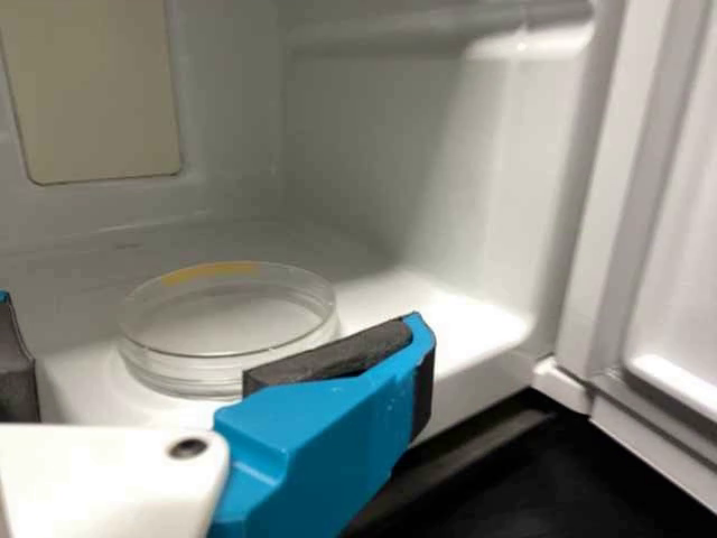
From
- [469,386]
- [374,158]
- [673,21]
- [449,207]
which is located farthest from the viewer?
[374,158]

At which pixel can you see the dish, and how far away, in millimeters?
(226, 325), 251 millimeters

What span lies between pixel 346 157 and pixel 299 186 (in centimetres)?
7.9

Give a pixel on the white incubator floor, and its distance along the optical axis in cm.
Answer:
(471, 325), 26.3 cm

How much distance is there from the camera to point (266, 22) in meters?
0.413

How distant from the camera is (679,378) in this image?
196mm

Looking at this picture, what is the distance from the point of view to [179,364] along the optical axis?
0.204 m

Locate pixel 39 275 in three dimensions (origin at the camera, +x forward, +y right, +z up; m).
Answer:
(0.328, -0.204, -0.006)

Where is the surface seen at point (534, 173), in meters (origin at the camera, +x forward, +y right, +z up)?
(0.237, 0.084, 0.043)

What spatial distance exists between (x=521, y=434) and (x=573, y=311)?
0.068 metres

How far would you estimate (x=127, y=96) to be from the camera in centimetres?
37.9

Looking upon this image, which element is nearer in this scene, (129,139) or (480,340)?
(480,340)

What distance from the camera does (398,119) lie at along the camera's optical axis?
1.051 ft

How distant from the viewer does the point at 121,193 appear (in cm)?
40.0

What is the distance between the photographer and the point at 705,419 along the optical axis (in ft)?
0.612

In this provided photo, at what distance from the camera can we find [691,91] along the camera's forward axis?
0.604 feet

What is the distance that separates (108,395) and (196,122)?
26.7 centimetres

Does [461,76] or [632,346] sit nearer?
[632,346]

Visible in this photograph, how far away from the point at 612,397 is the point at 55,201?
385 millimetres
